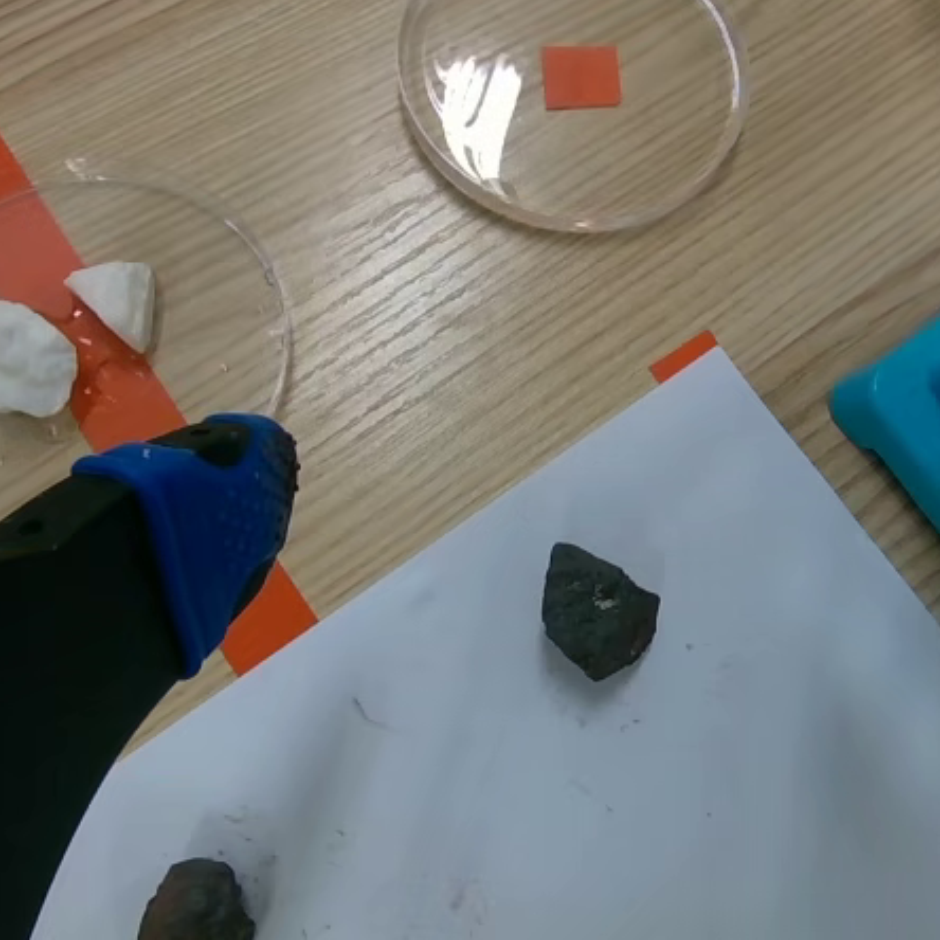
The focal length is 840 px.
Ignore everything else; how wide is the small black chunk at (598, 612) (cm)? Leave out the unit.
2.6
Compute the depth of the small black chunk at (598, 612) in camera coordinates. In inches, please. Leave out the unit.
6.7
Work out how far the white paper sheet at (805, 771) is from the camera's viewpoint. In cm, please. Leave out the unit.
18.3
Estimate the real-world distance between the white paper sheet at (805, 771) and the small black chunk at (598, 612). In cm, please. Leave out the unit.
6.2
